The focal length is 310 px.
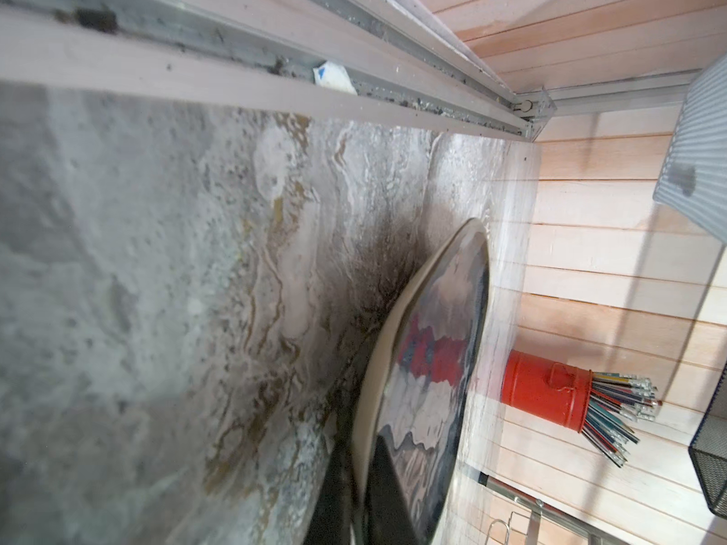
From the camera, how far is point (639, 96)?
407 mm

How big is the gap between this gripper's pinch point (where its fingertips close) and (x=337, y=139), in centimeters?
9.1

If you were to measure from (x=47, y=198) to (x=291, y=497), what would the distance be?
10.2 centimetres

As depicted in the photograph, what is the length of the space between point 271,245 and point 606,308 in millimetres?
609

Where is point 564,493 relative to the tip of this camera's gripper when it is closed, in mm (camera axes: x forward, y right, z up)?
(542, 425, -382)

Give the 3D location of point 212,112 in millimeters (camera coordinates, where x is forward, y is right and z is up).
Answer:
(64, -31, 31)

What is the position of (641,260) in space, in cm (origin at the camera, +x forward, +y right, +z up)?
(47.2, 42.3, 1.7)

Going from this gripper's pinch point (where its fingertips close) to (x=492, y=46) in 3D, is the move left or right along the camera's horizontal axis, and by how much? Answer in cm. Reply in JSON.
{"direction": "right", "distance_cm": 12.0}

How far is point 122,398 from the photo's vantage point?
0.058 meters

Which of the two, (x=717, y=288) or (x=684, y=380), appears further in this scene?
(x=684, y=380)

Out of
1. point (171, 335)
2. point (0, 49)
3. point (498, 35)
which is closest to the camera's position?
point (0, 49)

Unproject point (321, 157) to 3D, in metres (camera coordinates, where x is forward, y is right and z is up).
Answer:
(0.090, -0.012, 0.031)

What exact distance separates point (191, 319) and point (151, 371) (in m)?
0.012

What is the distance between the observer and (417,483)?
5.90 inches

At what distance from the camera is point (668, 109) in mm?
414

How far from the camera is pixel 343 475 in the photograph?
75mm

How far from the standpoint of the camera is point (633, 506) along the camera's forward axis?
22.49 inches

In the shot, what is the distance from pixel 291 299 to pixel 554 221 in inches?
21.79

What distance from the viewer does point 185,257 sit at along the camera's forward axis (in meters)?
0.063

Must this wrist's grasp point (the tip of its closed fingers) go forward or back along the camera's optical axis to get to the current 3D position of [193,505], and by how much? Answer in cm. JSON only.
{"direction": "back", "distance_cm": 2.0}

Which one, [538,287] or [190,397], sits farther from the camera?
[538,287]

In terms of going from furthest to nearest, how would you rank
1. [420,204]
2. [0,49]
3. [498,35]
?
[498,35]
[420,204]
[0,49]

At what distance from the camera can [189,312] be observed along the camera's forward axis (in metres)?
0.066

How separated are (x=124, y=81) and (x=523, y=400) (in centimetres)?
58.5

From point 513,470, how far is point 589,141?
63.9 centimetres

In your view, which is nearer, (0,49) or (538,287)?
(0,49)

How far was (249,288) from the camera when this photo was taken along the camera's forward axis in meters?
0.076
